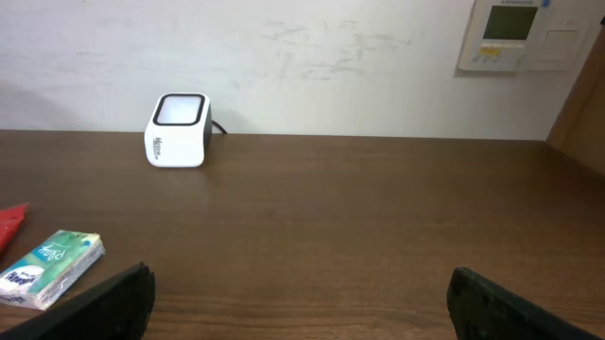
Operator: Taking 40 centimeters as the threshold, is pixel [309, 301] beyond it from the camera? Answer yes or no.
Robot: No.
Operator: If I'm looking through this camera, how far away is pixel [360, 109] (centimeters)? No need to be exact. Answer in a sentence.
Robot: Pixel [360, 109] has a depth from the camera of 61 centimeters.
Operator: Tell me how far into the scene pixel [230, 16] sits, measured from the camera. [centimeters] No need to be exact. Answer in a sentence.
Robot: The distance from the camera to pixel [230, 16] is 52 centimeters.
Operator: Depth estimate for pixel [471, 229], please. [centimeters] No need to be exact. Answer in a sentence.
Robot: Measured from the camera, pixel [471, 229] is 38 centimeters away.
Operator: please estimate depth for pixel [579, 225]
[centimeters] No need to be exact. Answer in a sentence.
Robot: From the viewpoint of this photo, pixel [579, 225] is 40 centimeters away.
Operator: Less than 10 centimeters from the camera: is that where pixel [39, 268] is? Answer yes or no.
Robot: No.
